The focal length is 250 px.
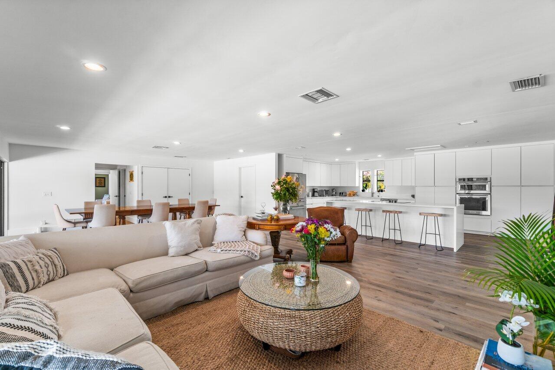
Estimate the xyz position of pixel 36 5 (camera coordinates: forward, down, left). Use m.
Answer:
(1.43, -1.03, 1.39)

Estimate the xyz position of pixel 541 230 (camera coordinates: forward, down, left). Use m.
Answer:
(1.09, 0.20, -1.16)

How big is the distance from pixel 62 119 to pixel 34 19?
9.44 feet

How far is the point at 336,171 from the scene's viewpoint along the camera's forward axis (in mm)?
10359

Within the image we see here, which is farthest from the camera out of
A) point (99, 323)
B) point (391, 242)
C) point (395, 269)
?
point (391, 242)

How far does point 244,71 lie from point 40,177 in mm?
7286

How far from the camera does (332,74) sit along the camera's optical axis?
2.30 metres

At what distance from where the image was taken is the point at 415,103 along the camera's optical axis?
3.06m

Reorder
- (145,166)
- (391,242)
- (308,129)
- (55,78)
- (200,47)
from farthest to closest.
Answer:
(145,166) > (391,242) > (308,129) > (55,78) > (200,47)

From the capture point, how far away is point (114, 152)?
7.56 metres

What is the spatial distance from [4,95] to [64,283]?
2348 mm

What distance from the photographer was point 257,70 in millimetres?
2213

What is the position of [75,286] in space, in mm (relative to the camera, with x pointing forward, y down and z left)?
(2051, 837, 1673)

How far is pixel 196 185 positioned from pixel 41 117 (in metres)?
5.83

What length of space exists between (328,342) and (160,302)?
1.67 meters

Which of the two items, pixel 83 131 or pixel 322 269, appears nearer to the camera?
pixel 322 269

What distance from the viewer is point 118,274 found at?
245cm

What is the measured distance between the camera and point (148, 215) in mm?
6094

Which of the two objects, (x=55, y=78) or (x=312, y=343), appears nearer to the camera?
(x=312, y=343)

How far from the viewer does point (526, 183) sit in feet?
19.2

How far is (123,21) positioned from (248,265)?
8.91ft

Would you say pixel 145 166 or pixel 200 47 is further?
pixel 145 166

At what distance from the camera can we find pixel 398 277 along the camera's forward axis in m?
3.44
